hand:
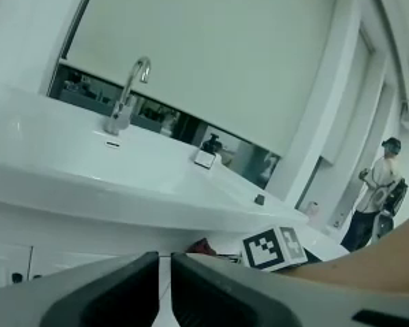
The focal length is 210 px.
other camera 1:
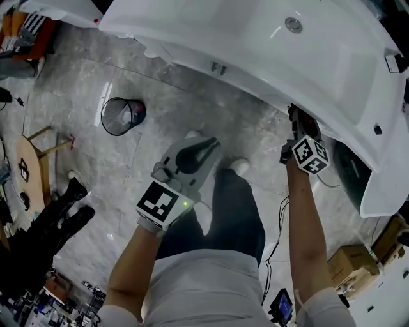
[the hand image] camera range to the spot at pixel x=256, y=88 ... 1176 mm
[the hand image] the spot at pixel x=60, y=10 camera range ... 433 mm
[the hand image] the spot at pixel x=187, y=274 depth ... 93 mm
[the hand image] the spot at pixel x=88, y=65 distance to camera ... 684 mm
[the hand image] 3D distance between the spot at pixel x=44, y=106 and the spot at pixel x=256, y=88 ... 1077 mm
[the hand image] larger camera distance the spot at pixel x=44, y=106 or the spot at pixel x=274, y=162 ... the spot at pixel x=274, y=162
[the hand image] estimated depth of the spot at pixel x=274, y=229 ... 307 mm
